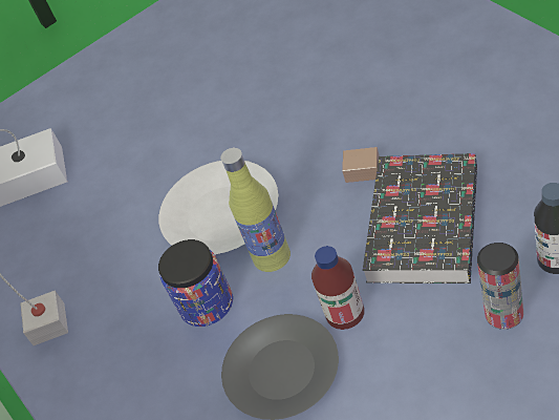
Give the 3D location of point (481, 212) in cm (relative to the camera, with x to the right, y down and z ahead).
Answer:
(30.7, 0.4, 146.6)

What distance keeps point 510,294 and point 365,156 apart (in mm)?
387

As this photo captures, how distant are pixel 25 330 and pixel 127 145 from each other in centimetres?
41.9

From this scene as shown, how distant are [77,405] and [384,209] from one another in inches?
21.09

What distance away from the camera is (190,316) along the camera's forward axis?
1.43 meters

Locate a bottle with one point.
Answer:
[555, 230]

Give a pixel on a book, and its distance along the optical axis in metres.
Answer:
[422,219], 1.443 metres

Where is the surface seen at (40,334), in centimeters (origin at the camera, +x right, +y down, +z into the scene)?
(-36.3, 18.9, 149.2)

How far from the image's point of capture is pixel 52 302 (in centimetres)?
150.2

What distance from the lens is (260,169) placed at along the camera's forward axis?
160.4 cm

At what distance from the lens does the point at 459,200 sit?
1450 mm

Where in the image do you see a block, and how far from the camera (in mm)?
(360, 164), 1548 mm

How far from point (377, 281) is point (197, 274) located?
265 mm

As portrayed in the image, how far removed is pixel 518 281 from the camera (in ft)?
4.14

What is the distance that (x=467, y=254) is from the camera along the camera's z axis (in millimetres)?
1383

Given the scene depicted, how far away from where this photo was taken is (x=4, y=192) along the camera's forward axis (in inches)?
67.24

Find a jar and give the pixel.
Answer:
(195,282)

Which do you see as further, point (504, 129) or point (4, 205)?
point (4, 205)

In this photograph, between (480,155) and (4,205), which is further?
(4,205)

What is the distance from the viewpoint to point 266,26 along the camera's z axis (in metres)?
1.88
